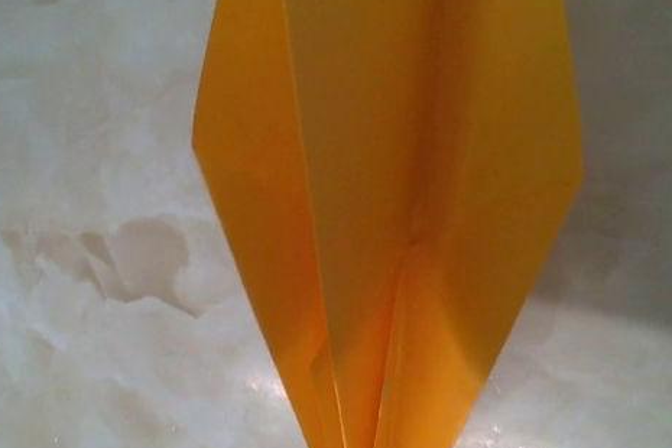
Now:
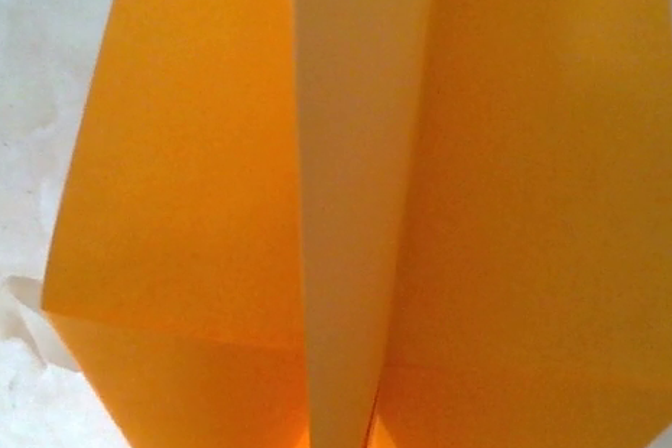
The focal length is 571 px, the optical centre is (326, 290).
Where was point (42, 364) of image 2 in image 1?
[103, 298]
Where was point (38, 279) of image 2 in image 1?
[100, 233]
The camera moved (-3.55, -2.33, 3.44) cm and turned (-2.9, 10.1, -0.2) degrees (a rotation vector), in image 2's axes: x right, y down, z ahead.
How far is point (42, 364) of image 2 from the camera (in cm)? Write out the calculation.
Same point in image 1: (103, 298)
Lens distortion: small
With the camera's turn undone = (103, 298) rotated by (2.9, -10.1, 0.2) degrees = (-23, 267)
Parallax in y = 267 - 364 = -97 px
Pixels from centre = 267 - 290 = -23 px
Depth = (focal length * move down - pixels from centre * move ahead) / parallax = (571 * (-2.33) - (-23) * 3.44) / (-97) = (-1330.43 - (-79.12)) / (-97) = -1251.31 / (-97) = 12.9 cm
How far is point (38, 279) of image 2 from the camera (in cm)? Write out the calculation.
Same point in image 1: (100, 233)
Lens distortion: small
With the camera's turn undone = (100, 233) rotated by (2.9, -10.1, 0.2) degrees = (-28, 196)
Parallax in y = 196 - 279 = -83 px
Pixels from centre = 196 - 290 = -94 px
Depth = (focal length * move down - pixels from centre * move ahead) / parallax = (571 * (-2.33) - (-94) * 3.44) / (-83) = (-1330.43 - (-323.36)) / (-83) = -1007.07 / (-83) = 12.1 cm
